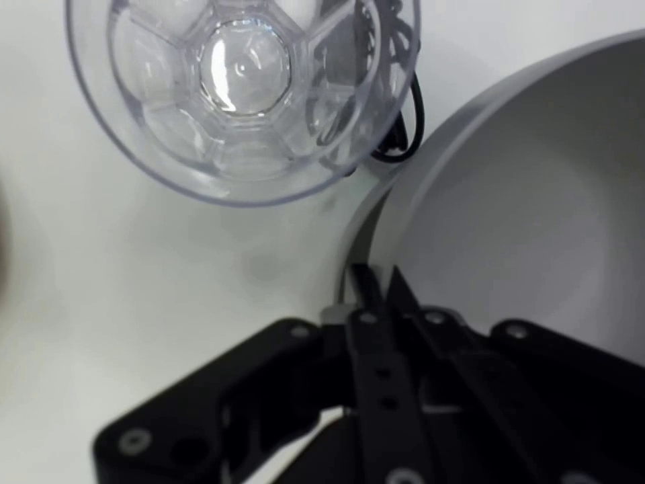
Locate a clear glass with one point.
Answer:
(251, 158)

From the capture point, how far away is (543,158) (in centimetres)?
21.2

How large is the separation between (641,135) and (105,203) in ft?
0.862

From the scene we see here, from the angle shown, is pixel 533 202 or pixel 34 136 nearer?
pixel 533 202

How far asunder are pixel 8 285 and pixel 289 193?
0.227 metres

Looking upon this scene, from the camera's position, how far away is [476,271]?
24.0cm

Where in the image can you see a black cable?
(417, 113)

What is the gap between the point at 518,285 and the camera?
9.73 inches

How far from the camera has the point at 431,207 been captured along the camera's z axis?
217 mm

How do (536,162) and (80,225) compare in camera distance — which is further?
(80,225)

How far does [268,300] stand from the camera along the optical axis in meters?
0.313

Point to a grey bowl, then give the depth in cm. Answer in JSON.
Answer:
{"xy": [526, 221], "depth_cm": 23.4}

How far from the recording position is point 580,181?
0.719ft

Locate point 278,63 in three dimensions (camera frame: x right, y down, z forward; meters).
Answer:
(-0.025, -0.099, 0.272)

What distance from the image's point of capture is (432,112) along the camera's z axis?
0.968ft

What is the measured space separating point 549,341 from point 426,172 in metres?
0.059

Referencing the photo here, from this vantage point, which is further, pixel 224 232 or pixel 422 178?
pixel 224 232

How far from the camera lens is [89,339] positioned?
30.2cm

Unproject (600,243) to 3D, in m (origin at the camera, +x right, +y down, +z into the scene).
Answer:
(0.125, 0.001, 0.233)

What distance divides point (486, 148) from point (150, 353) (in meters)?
0.233
